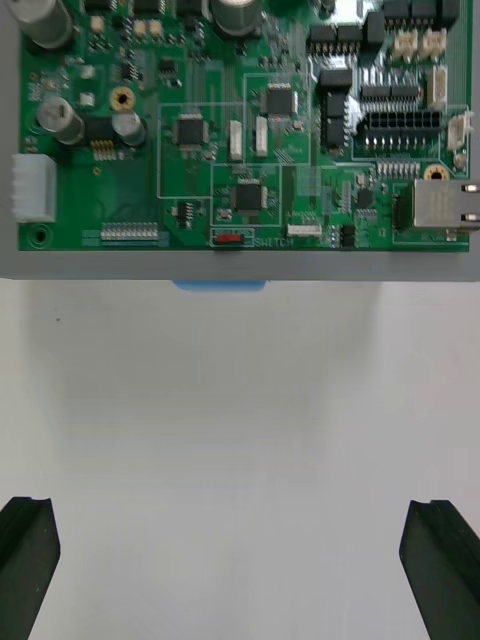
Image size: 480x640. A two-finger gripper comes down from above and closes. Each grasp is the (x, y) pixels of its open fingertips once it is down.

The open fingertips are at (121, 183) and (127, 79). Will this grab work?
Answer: Yes

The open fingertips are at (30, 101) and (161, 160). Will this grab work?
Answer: Yes

